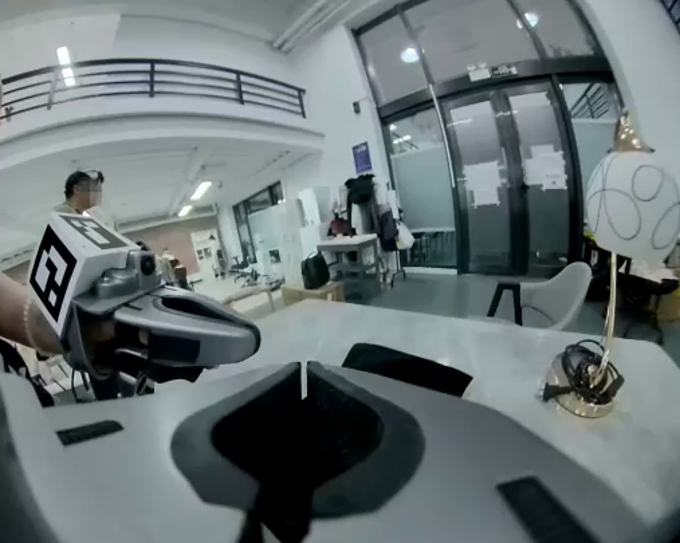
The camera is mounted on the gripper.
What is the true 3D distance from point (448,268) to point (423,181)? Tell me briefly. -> The distance from point (448,268) to point (423,181) is 52.9 inches.
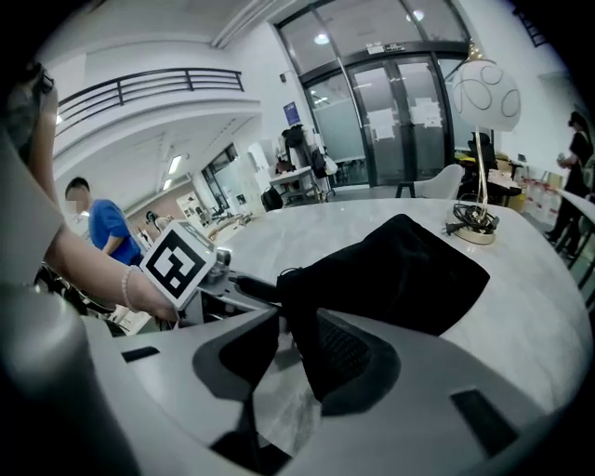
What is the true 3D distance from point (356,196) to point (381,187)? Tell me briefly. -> The distance from point (356,196) to point (381,187) is 26.5 inches.
